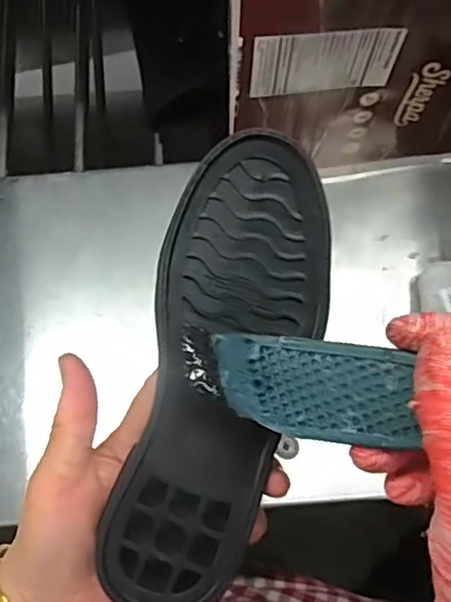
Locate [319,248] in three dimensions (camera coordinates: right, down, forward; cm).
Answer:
(4.1, -2.3, 28.4)

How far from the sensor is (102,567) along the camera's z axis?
10.21 inches

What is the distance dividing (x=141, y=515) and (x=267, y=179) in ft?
0.51

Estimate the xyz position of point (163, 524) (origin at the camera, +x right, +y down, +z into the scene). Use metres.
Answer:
(-0.026, 0.094, 0.267)

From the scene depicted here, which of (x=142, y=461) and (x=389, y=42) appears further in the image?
(x=389, y=42)

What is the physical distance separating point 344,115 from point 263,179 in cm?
14.5

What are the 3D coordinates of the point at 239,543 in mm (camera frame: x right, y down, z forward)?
(5, 102, 271)

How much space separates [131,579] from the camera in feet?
0.87

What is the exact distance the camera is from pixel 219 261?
0.28 metres

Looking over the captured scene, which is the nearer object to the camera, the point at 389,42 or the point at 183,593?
the point at 183,593

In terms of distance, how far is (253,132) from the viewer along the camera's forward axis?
276 millimetres

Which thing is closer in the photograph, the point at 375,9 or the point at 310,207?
the point at 310,207

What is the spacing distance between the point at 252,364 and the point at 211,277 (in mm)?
49

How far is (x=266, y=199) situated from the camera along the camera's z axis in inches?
11.16

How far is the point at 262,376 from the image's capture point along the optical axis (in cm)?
24.8

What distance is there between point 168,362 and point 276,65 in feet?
0.61

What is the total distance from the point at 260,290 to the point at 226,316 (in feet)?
0.07

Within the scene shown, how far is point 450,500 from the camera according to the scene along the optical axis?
0.19 m

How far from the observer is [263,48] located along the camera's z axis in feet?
1.11

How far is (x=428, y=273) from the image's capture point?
1.395ft
